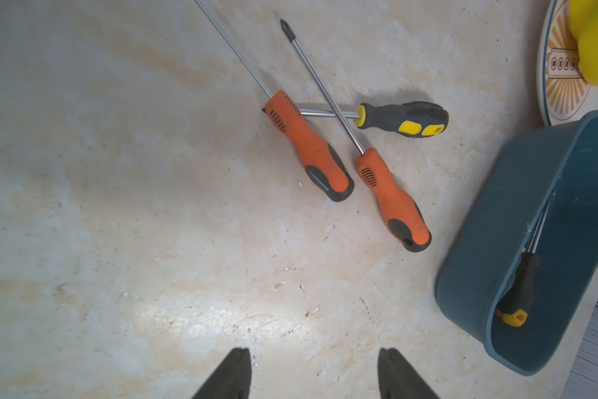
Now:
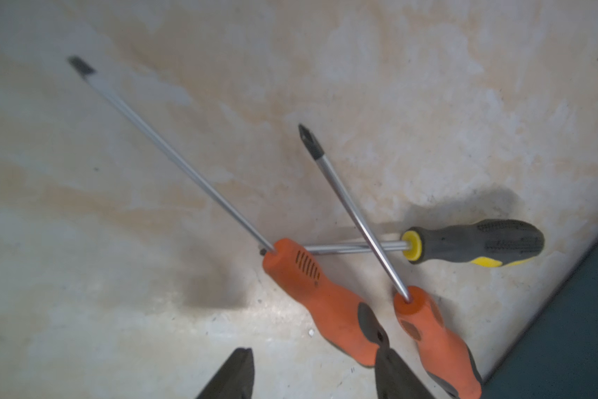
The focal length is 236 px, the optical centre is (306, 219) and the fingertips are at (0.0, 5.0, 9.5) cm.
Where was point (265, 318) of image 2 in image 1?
[268, 165]
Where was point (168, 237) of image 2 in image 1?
[205, 91]
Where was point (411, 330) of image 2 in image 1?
[369, 178]
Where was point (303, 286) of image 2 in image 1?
[290, 119]
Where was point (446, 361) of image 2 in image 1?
[397, 203]
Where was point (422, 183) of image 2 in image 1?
[362, 78]
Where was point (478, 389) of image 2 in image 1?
[427, 232]
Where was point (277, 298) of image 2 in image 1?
[275, 149]
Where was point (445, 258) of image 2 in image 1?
[382, 126]
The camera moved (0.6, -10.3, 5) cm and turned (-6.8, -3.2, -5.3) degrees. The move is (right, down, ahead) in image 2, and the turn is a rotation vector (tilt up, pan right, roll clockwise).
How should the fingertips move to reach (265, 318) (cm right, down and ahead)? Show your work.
Match in image 1: (268, 165)
Lens distortion: small
Corrected for the turn = (268, 165) rotated by (6.8, 3.2, 5.3) degrees = (287, 132)
Disparity in y = 132 − 318 = -186 px
Pixels from centre = 132 − 219 = -87 px
Depth = (focal length × move down − pixels from centre × move ahead) / disparity = (236 × (-10.3) − (-87) × 5) / (-186) = (-2430.8 − (-435)) / (-186) = -1995.8 / (-186) = 10.7 cm
Right of the camera ≈ -1.9 cm
Down from the camera ≈ 4.2 cm
Offset = (right, down, depth) − fingertips = (-1.9, 4.2, 10.7) − (0.0, 5.0, 9.5) = (-1.9, -0.8, 1.2) cm
Between the fingers? maybe
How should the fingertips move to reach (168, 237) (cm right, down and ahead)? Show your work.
Match in image 1: (205, 91)
Lens distortion: small, but non-square pixels can throw off triangulation
Depth ≈ 8.9 cm
Right of the camera = (x − centre x) × depth / focal length = (168 − 306) × 8.9 / 236 = -5.2 cm
Down from the camera = (y − centre y) × depth / focal length = (237 − 219) × 8.9 / 236 = 0.7 cm
Offset = (right, down, depth) − fingertips = (-5.2, 0.7, 8.9) − (0.0, 5.0, 9.5) = (-5.2, -4.3, -0.6) cm
Between the fingers? no
